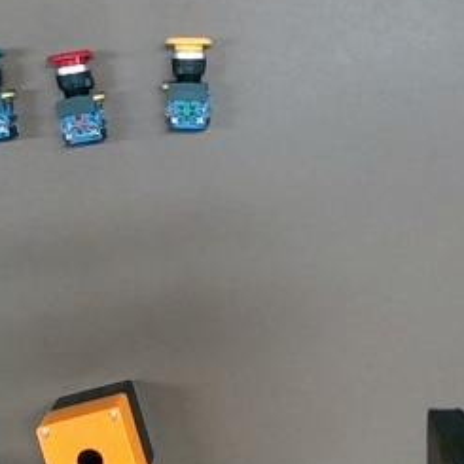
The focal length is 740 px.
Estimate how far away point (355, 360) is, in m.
0.660
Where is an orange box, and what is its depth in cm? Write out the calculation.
Position in the image: (93, 440)
Endpoints: (45, 461), (146, 434)
Apparent span = √((146 - 45)² + (461 - 434)²) = 105 px
True span ≈ 8.4 cm
Distance from the camera = focal length · true span / apparent span = 740 · 8.4 / 105 = 59.2 cm
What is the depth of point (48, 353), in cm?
65.9
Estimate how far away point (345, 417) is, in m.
0.664
